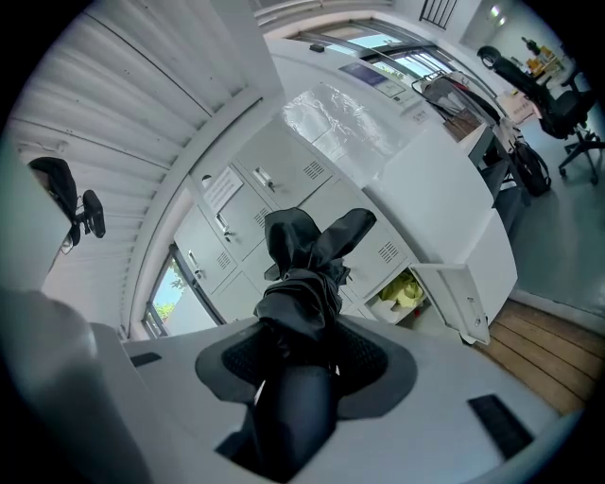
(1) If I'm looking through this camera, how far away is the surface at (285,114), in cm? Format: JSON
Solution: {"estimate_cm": 66.7}
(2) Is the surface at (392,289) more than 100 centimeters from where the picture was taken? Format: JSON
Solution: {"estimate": false}
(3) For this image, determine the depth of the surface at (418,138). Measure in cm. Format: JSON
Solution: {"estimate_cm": 43.7}
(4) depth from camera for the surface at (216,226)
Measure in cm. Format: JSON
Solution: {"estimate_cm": 65.2}
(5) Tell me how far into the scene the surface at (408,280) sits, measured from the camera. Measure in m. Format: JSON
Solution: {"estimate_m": 0.649}
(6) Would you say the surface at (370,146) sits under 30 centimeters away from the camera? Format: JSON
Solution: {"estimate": false}
